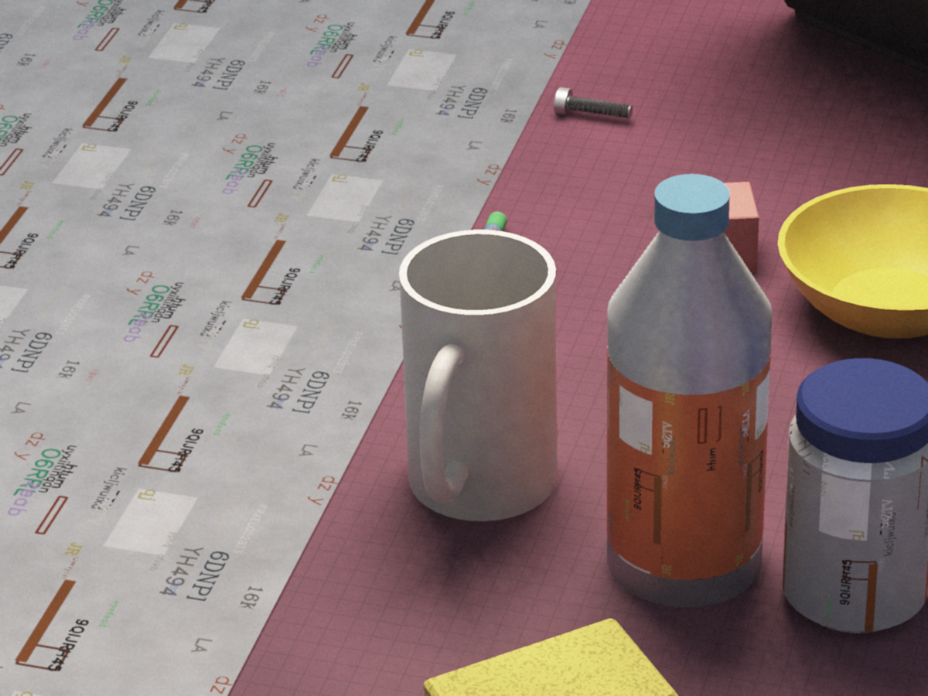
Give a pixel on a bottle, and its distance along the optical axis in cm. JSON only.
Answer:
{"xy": [687, 407], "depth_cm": 116.7}

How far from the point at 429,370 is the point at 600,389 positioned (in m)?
0.143

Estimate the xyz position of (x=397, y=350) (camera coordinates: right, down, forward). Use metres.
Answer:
(-0.060, 0.002, 2.596)

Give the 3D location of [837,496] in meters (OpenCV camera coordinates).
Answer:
(0.151, 0.060, 1.164)

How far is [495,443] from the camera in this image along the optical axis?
125.5 centimetres

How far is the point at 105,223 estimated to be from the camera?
2.789 m

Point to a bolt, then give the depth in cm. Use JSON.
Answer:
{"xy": [588, 105], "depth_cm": 156.7}

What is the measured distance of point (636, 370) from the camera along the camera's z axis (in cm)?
116.7

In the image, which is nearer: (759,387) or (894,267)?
(759,387)

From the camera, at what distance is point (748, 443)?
3.900 feet

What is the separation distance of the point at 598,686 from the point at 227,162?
1796 millimetres

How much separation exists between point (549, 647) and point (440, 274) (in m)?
0.199

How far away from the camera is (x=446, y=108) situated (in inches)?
116.51

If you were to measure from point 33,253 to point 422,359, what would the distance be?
156.0 centimetres

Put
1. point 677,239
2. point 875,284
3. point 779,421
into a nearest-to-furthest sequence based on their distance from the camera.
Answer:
point 677,239 → point 779,421 → point 875,284

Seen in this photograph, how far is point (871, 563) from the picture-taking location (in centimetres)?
118.0

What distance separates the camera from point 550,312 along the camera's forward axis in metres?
1.241

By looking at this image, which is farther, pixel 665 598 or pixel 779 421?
pixel 779 421

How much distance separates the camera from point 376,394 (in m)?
2.539
